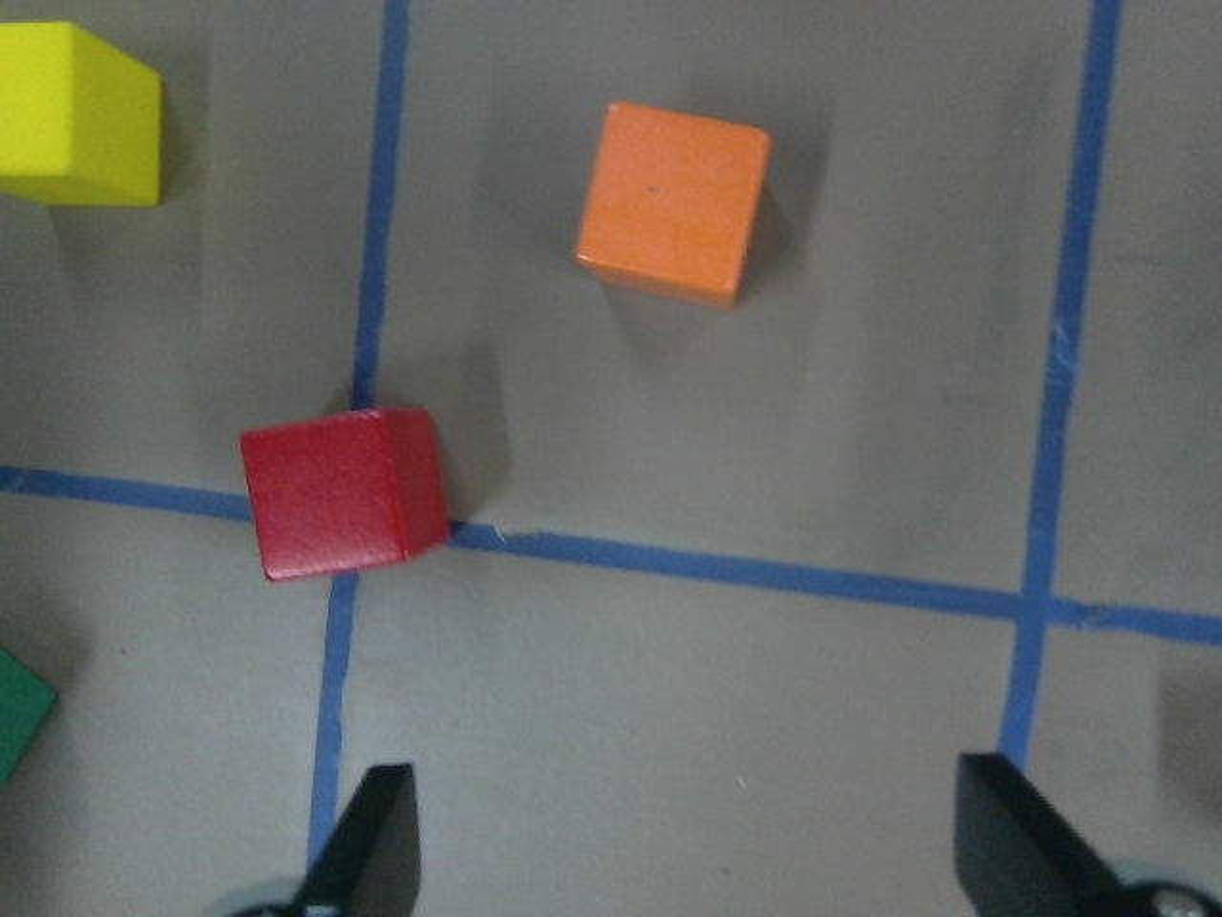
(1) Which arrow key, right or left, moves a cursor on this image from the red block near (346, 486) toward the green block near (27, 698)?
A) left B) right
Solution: A
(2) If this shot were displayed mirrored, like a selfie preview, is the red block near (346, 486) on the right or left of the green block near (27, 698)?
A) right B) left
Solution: B
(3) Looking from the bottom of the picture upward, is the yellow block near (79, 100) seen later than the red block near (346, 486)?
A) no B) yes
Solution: B
